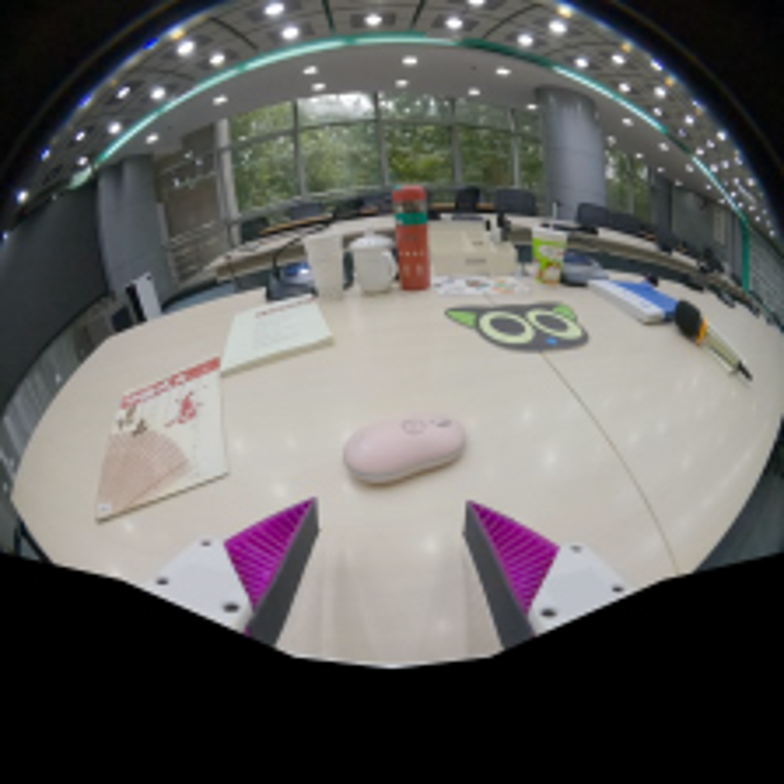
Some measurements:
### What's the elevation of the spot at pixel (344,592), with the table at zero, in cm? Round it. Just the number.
0

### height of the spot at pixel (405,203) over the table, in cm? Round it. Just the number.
18

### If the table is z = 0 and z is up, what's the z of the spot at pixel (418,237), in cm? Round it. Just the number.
11

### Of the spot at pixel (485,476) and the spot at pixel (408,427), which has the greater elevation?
spot at pixel (408,427)

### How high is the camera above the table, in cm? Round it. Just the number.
21

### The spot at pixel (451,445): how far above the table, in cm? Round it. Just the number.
2

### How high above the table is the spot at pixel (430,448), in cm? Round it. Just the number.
2

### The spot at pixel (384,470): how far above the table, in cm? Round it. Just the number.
2

